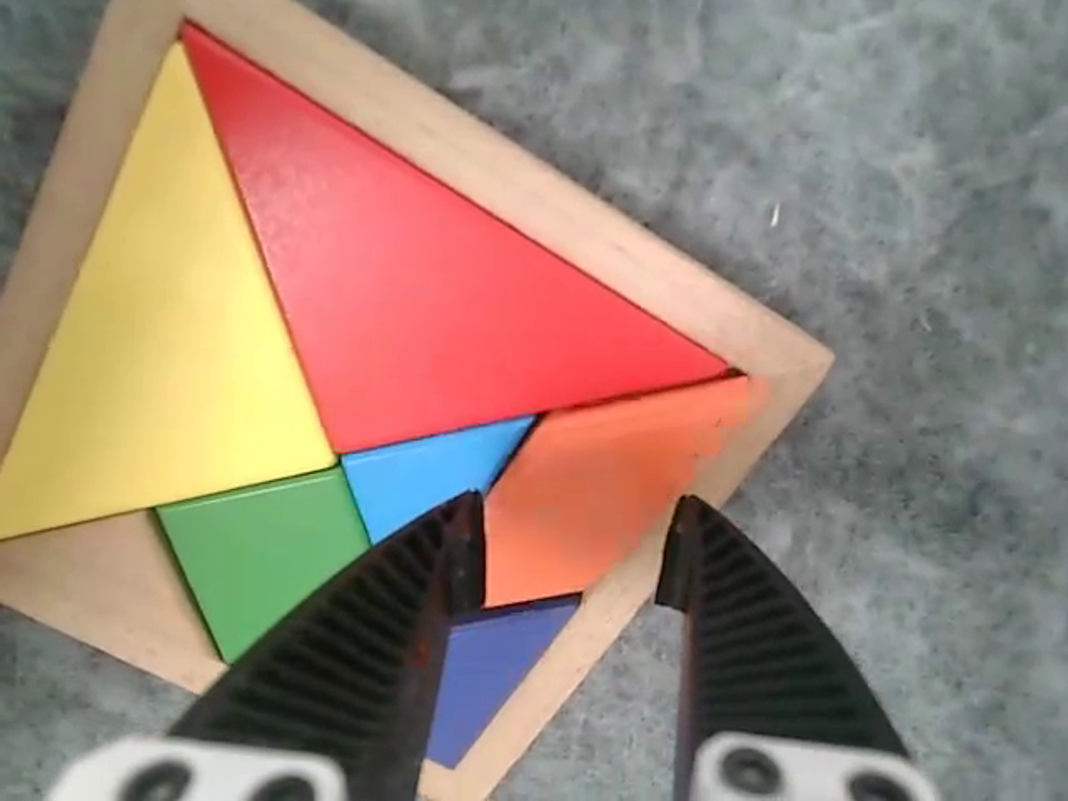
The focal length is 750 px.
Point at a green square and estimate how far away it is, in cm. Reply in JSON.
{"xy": [261, 551], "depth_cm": 13.7}
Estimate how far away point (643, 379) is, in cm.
12.4
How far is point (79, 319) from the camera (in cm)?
12.3
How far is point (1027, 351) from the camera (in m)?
0.131
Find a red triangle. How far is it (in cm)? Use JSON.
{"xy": [433, 291], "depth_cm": 12.0}
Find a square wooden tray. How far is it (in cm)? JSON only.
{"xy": [775, 361], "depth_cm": 12.2}
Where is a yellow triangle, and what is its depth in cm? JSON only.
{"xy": [161, 351], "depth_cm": 12.4}
